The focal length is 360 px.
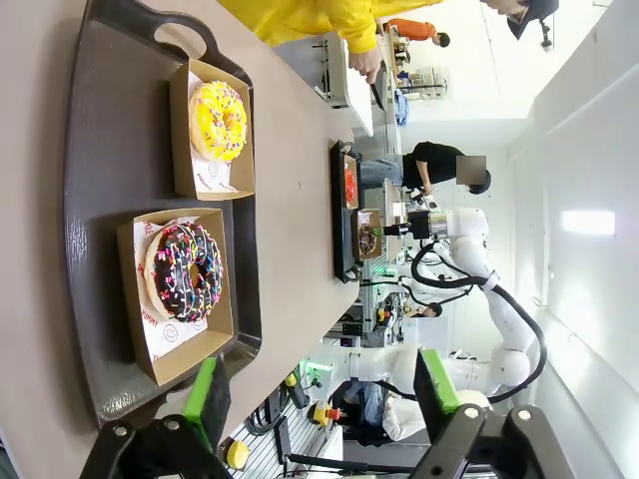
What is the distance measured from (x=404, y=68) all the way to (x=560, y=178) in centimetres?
253.0

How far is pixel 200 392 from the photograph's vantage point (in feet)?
0.333

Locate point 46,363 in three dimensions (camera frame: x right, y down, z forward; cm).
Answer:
(-19.8, 8.7, 19.9)

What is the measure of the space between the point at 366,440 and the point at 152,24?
3.530 meters

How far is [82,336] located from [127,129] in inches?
7.20

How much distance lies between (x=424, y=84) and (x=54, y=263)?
4926 millimetres

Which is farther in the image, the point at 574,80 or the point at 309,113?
the point at 574,80

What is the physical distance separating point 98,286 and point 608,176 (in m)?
3.170

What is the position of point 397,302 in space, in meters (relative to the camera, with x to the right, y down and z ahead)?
(0.705, 0.519, 3.144)

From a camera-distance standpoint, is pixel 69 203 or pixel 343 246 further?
pixel 343 246

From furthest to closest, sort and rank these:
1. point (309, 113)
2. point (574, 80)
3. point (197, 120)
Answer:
point (574, 80) > point (309, 113) > point (197, 120)

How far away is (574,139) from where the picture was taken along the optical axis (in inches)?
106.61

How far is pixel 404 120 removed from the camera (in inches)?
145.86

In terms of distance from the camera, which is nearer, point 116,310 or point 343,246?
point 116,310

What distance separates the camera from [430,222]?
103.2 cm

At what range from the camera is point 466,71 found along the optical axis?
413.6cm

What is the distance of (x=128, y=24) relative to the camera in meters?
0.257

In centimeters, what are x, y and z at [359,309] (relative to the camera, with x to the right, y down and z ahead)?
(30.5, 48.3, 263.7)

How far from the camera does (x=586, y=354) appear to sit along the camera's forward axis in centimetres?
235.5

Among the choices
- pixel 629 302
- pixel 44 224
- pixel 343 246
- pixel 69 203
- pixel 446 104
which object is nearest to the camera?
pixel 44 224

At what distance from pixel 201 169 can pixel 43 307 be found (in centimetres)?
23.3

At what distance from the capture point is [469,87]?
163.61 inches

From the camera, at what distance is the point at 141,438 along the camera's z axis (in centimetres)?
8.3
